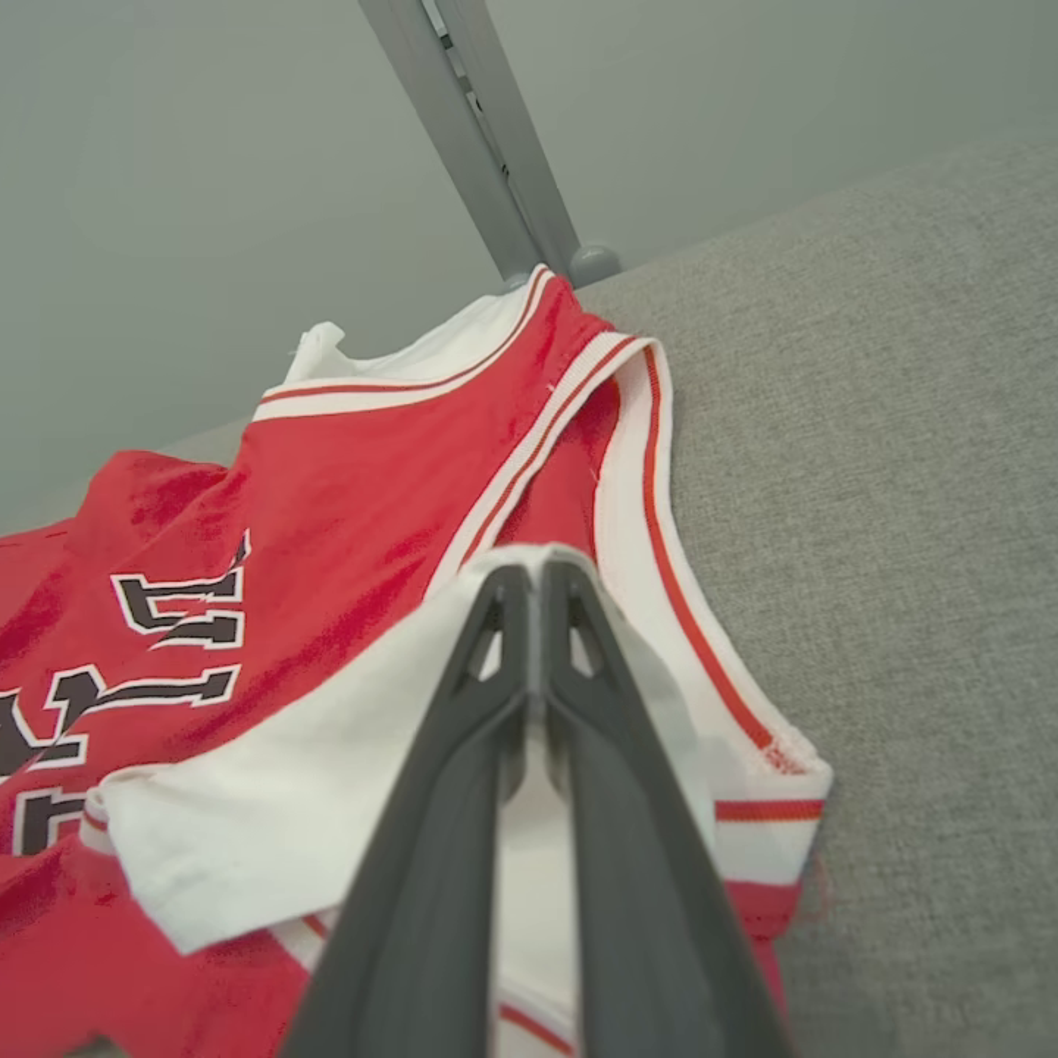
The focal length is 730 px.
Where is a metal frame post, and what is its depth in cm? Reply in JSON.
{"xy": [481, 147], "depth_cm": 53.8}
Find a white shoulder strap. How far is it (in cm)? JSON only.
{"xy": [304, 795], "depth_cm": 14.3}
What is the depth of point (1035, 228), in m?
0.214
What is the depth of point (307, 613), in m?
0.211
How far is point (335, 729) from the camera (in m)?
0.144
